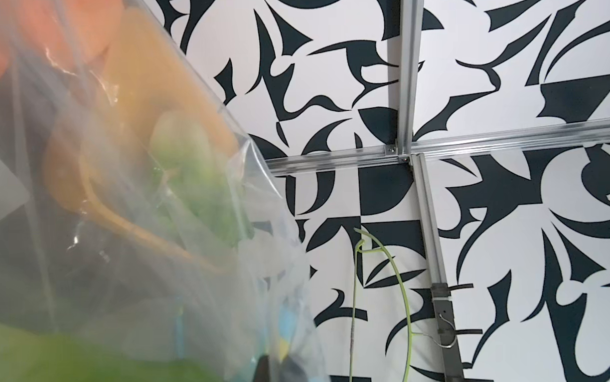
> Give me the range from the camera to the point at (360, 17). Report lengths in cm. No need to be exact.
57 centimetres
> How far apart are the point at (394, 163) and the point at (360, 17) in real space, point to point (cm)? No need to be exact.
39 centimetres
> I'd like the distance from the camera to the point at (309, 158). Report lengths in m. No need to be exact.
0.91 metres
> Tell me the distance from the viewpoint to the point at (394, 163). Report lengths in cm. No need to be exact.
88 centimetres
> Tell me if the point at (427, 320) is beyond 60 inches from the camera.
No
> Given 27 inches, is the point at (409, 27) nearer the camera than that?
Yes
